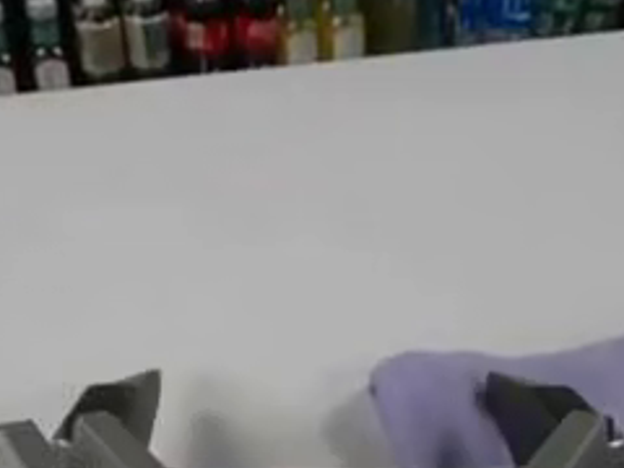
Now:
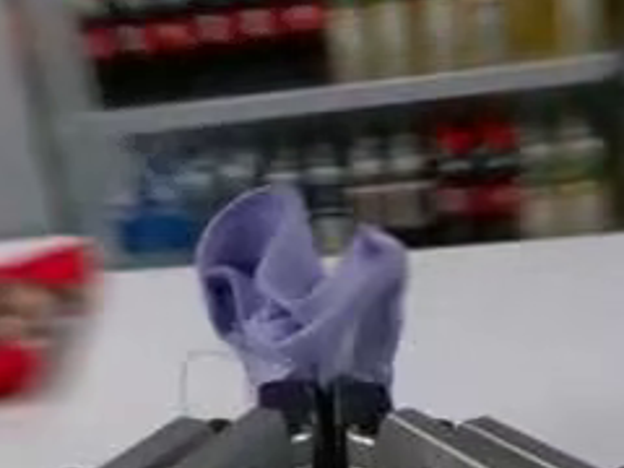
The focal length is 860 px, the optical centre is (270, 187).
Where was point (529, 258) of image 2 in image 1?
[356, 85]
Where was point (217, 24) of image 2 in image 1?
out of view
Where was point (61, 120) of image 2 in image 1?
out of view
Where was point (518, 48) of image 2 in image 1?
out of view
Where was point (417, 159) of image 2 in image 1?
out of view
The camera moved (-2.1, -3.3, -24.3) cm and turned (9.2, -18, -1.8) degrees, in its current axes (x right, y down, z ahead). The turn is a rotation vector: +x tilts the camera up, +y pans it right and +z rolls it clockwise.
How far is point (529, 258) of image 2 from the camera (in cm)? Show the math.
Match in image 1: (356, 85)
Lens distortion: small
Without the rotation = (356, 85) rotated by (-9.2, 18, 1.8) degrees = (648, 229)
Parallax in x = 648 - 529 = 119 px
Pixels from centre = 648 - 270 = 378 px
Depth = (focal length × move right - pixels from centre × move ahead) / parallax = (860 × (-2.1) - 378 × (-24.3)) / 119 = (-1806 - (-9185.4)) / 119 = 7379.4 / 119 = 62.0 cm
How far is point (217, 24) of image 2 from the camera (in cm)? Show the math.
Match in image 1: out of view, so can't triangulate
Depth ≈ 140.1 cm
